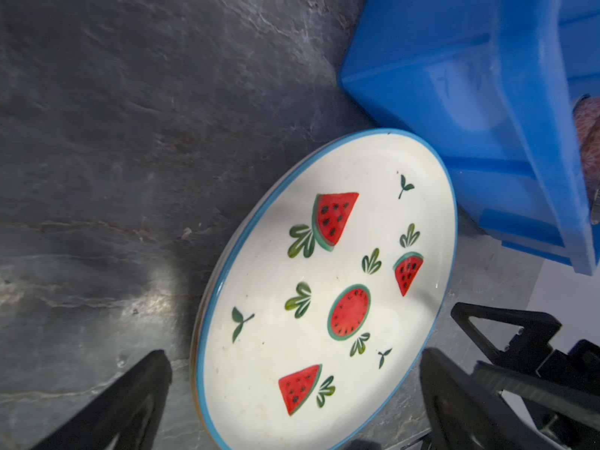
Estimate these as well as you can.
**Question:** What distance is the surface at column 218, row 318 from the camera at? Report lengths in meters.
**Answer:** 0.113 meters

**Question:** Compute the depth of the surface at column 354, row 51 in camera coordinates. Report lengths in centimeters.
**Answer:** 14.3 centimeters

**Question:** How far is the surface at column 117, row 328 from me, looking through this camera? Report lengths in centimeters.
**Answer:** 11.4 centimeters

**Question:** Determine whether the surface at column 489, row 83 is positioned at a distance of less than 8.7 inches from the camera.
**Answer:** yep

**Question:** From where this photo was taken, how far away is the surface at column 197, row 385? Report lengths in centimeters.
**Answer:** 10.8 centimeters

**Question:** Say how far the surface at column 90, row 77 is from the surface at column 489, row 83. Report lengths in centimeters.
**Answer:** 15.2 centimeters

